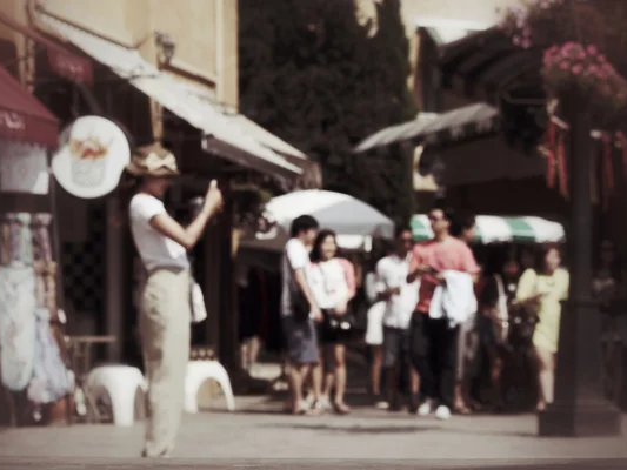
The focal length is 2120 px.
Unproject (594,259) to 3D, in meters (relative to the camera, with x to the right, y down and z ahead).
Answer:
(2.89, 0.25, 21.82)

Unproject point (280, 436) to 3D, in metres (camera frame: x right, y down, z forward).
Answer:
(-0.25, 1.52, 15.96)

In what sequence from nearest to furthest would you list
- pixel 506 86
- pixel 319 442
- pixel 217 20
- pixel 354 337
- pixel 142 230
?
pixel 142 230
pixel 319 442
pixel 506 86
pixel 354 337
pixel 217 20

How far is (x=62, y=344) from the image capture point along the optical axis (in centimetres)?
1790

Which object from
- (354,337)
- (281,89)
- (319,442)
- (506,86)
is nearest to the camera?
(319,442)

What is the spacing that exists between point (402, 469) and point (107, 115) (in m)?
10.2

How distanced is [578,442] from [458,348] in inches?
144

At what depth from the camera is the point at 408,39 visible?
4707cm

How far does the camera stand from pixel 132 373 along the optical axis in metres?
18.9

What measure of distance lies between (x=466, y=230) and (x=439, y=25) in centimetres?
3003

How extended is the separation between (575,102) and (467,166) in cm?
2645

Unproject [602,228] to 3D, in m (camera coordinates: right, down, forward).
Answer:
(3.03, -0.07, 22.21)

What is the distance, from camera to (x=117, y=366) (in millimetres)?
19119

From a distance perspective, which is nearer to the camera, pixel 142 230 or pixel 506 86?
pixel 142 230

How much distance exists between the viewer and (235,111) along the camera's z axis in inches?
1113

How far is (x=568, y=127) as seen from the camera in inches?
671

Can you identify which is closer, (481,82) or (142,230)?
(142,230)

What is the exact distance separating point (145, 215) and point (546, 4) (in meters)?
5.37

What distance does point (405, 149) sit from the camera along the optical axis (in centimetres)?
4507

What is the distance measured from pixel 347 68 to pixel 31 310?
2830 centimetres

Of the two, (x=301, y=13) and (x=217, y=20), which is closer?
(x=217, y=20)

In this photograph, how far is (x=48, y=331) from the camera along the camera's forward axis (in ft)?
57.5

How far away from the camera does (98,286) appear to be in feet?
74.9
